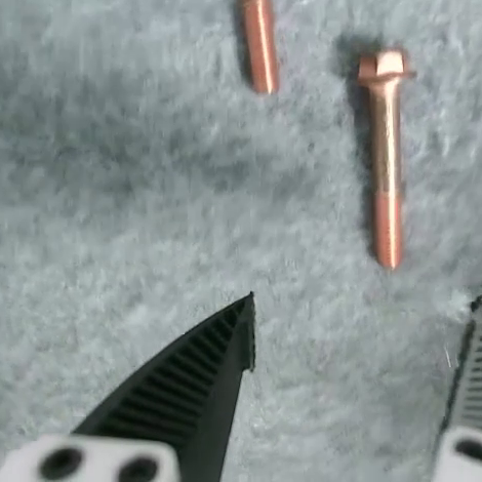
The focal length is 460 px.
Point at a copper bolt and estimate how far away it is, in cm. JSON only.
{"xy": [382, 71], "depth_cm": 13.9}
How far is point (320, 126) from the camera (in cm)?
15.9
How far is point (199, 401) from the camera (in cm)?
9.1
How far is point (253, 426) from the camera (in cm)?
20.1
